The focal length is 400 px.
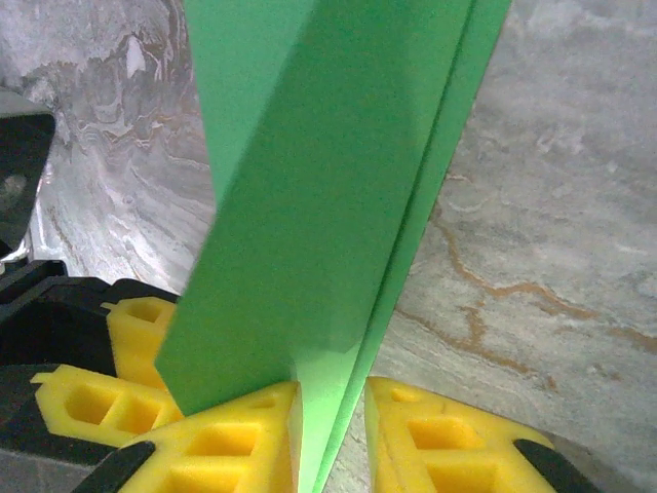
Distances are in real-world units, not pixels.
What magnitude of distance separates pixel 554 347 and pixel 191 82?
0.496ft

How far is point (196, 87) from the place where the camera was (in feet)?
0.504

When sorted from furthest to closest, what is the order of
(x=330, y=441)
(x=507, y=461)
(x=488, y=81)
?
(x=330, y=441)
(x=488, y=81)
(x=507, y=461)

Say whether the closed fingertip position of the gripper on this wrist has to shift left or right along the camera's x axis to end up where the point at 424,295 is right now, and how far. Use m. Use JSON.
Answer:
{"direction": "right", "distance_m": 0.021}

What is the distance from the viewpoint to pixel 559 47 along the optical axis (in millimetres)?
70

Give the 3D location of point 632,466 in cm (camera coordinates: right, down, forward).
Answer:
(5.4, 3.9, 7.0)

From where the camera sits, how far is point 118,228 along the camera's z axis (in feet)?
0.763

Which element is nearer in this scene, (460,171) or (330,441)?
(460,171)

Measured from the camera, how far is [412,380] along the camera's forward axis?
101 millimetres

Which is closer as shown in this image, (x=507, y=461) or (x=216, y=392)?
(x=507, y=461)

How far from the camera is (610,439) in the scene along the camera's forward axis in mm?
72

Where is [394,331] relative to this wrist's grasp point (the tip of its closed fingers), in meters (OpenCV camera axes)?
(0.016, -0.014, 0.010)

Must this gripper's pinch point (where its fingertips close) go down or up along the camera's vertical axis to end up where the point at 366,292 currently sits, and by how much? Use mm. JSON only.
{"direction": "up", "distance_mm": 24}

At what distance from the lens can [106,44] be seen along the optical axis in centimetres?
21.1

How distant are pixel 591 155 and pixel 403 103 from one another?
0.122 feet

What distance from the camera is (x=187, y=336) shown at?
73 millimetres

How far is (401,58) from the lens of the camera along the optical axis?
0.271ft

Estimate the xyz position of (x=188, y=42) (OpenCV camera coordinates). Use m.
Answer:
(-0.055, -0.079, 0.154)

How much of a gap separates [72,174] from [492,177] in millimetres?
300

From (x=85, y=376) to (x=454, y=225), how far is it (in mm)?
96

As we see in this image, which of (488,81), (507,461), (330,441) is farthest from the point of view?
(330,441)

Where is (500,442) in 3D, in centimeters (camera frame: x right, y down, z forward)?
(2.7, 3.1, 6.3)

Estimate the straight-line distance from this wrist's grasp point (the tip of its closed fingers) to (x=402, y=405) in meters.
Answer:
0.022

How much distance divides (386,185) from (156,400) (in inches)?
3.03

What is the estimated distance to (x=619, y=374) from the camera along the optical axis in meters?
0.070

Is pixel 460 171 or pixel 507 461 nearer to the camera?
pixel 507 461

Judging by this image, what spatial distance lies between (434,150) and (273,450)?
0.220 ft
